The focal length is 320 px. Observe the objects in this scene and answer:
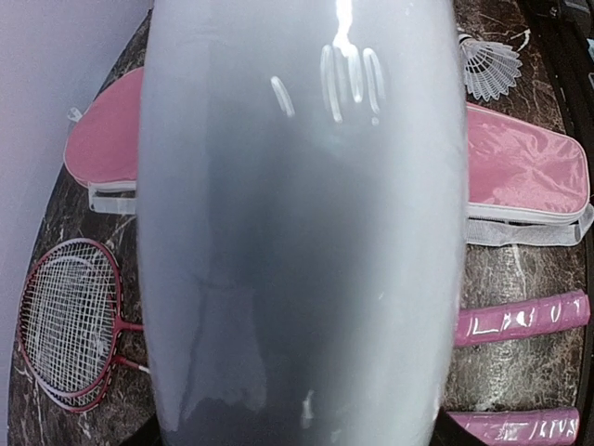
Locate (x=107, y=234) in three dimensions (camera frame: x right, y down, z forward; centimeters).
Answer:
(-22.5, 1.3, 35.0)

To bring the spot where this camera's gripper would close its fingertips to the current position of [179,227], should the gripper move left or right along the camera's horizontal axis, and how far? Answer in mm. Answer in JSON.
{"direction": "left", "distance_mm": 21}

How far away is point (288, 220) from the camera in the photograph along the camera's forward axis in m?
0.050

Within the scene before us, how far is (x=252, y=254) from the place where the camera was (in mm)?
50

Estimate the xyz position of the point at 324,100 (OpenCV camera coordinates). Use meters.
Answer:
(0.006, -0.020, 0.048)

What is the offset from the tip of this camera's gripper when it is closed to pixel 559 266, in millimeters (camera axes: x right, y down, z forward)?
(213, -21, 97)

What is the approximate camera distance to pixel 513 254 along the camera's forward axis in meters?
0.207

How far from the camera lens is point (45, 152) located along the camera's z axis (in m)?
0.447

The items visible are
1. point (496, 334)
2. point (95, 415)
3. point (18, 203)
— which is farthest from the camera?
point (18, 203)

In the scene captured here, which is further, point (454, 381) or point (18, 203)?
point (18, 203)

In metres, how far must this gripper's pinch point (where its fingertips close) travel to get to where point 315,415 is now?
0.046

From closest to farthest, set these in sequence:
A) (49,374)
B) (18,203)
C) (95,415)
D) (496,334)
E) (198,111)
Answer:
(198,111) < (496,334) < (95,415) < (49,374) < (18,203)

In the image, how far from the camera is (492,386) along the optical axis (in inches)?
7.08

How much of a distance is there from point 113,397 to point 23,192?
0.385 metres

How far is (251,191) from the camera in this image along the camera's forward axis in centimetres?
5.0

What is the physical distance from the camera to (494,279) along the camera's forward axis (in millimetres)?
206

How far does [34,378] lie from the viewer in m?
0.323

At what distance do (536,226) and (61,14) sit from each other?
77.8 cm

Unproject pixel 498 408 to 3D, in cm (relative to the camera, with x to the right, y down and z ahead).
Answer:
(15.5, 13.5, 17.2)

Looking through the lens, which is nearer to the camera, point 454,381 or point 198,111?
point 198,111

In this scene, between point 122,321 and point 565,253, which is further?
point 122,321

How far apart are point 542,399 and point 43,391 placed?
566 mm

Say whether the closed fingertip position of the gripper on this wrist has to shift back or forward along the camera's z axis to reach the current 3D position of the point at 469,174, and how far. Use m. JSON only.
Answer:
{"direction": "forward", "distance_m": 0.134}

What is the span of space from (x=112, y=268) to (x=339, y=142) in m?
0.346

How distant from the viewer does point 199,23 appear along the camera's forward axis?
48 millimetres

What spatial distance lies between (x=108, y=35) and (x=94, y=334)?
594 mm

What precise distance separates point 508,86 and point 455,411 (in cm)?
30.7
